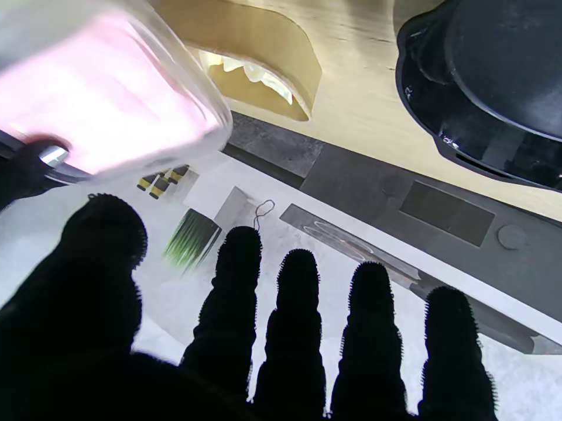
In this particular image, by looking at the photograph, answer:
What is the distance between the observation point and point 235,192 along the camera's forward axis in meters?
0.581

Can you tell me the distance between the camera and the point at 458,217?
0.479 meters

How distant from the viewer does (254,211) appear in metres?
0.565

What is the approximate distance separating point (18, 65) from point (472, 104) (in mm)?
274

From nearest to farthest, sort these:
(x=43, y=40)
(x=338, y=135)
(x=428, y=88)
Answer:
(x=43, y=40), (x=428, y=88), (x=338, y=135)

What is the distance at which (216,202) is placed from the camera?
0.588 m

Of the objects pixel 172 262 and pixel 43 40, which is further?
pixel 172 262

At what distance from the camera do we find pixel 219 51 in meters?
0.236

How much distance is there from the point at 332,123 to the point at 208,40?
195 millimetres

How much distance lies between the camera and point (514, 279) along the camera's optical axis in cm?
44.9

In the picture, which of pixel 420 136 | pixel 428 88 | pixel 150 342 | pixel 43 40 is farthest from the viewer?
pixel 150 342

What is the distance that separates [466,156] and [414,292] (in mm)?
298

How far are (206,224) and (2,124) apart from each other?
40.2 cm

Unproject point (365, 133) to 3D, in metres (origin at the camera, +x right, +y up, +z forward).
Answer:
(0.096, 0.088, 0.374)

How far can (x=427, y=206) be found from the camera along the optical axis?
19.33 inches

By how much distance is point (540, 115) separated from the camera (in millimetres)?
205

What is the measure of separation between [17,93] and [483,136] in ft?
0.974

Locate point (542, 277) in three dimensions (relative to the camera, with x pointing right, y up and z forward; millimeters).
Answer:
(345, -89, 441)

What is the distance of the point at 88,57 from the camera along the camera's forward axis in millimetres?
165

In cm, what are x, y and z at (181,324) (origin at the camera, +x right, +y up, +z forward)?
(-18.1, -20.7, 56.8)

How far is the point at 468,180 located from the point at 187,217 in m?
0.453

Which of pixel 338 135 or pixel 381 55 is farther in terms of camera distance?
pixel 338 135

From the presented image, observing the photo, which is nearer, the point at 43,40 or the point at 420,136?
the point at 43,40
